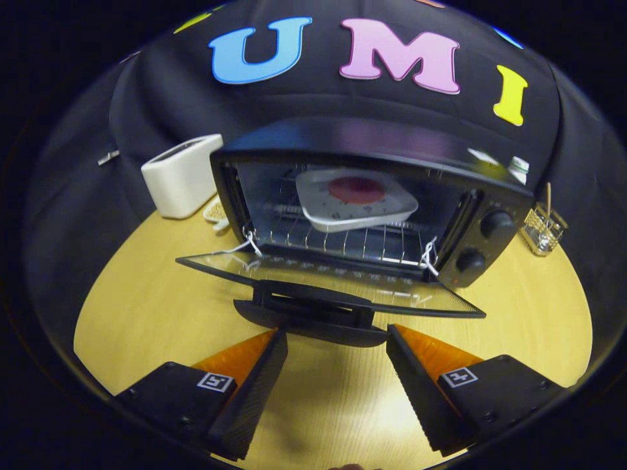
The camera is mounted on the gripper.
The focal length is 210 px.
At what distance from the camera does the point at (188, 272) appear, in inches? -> The camera is 11.9 in from the point at (188, 272).
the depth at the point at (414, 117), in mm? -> The depth is 504 mm.
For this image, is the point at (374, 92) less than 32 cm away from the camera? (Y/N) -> N
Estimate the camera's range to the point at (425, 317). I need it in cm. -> It's 22.4 cm away.
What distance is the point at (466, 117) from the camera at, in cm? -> Its depth is about 45.3 cm.
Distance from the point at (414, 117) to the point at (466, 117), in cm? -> About 18.8 cm.
